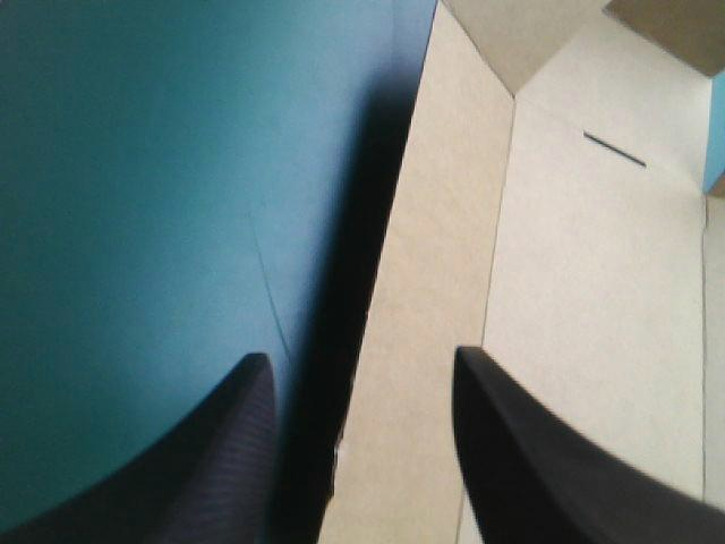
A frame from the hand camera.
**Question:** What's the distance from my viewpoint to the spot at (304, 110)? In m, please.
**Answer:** 0.292 meters.

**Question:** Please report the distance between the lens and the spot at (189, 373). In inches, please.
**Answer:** Close to 9.3 inches.

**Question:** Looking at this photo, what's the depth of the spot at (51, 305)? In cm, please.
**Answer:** Depth: 21.9 centimeters.

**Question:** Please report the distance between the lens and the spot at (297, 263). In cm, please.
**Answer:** Looks like 26.9 centimeters.

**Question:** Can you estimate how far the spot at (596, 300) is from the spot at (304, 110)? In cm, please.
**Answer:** I'd say 21.4 centimeters.

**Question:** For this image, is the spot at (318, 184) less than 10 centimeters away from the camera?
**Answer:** nope

